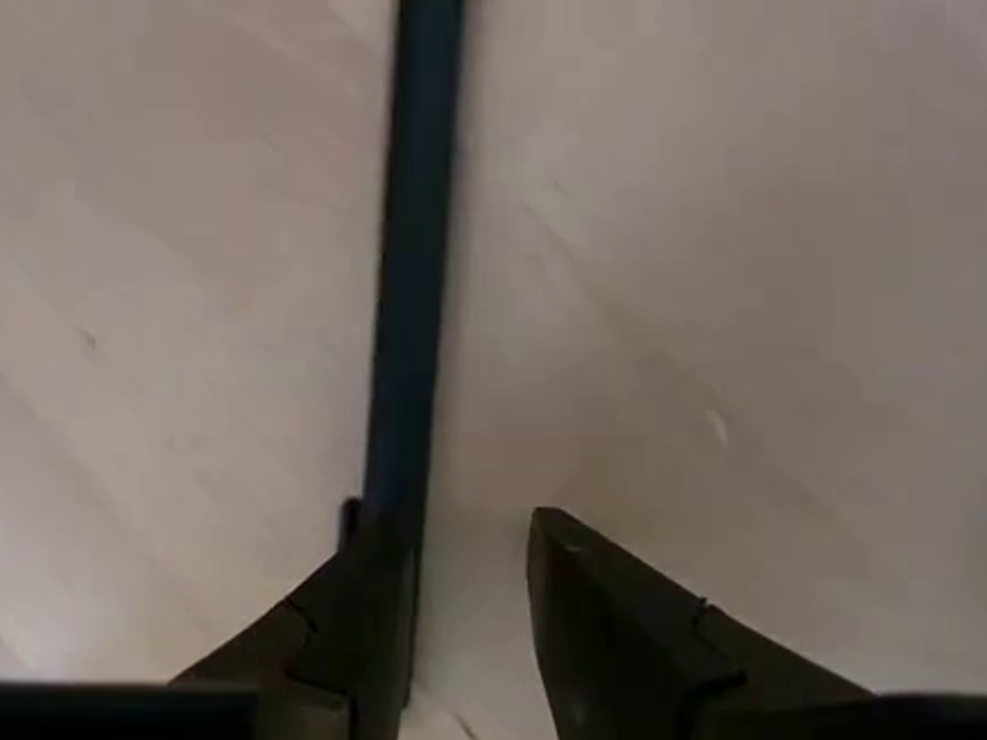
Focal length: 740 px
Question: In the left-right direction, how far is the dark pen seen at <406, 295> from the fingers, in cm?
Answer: Roughly 1.0 cm to the left for the dark pen seen at <406, 295>.

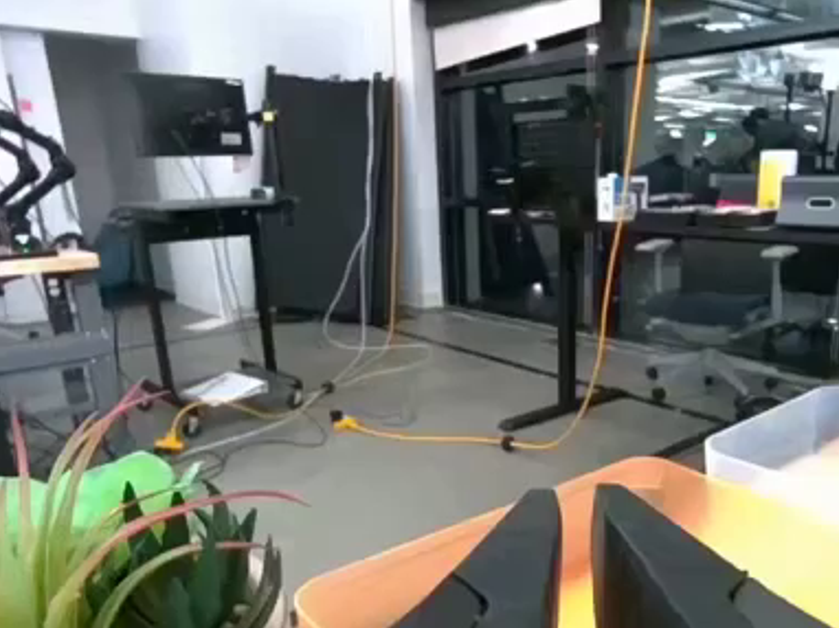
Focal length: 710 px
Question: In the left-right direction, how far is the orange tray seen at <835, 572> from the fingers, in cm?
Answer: Roughly 15.7 cm to the right for the orange tray seen at <835, 572>.

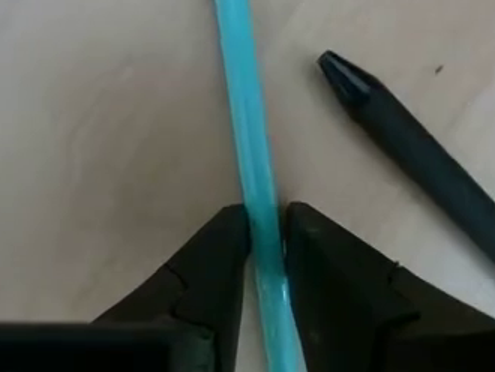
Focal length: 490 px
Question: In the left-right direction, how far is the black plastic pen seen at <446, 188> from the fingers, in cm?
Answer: Roughly 3.5 cm to the right for the black plastic pen seen at <446, 188>.

